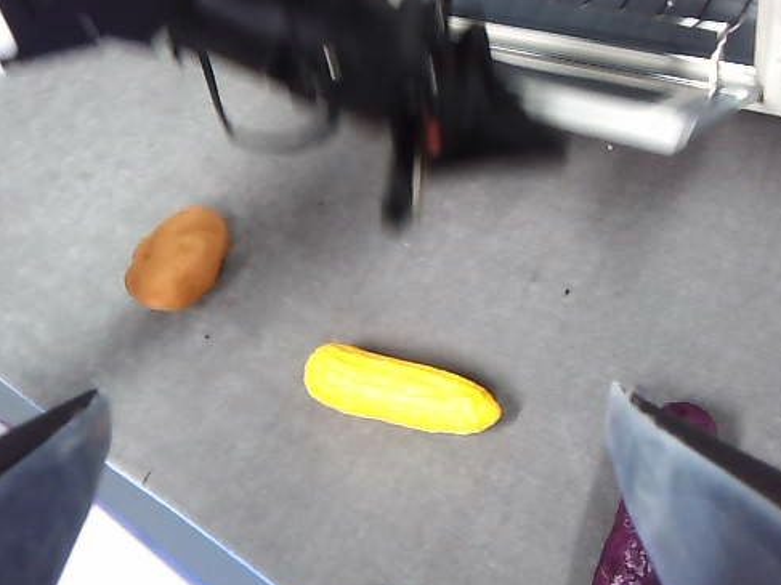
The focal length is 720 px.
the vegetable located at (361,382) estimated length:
132 mm
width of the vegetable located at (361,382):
40 mm
